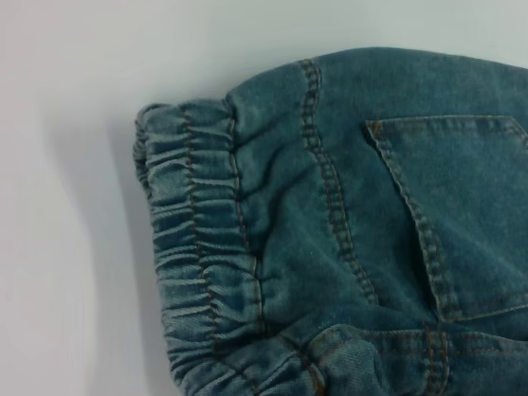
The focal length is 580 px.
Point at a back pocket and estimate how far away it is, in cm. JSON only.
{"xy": [496, 215], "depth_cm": 31.8}
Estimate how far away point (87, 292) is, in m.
0.227
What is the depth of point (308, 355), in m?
0.230
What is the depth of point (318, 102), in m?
0.291
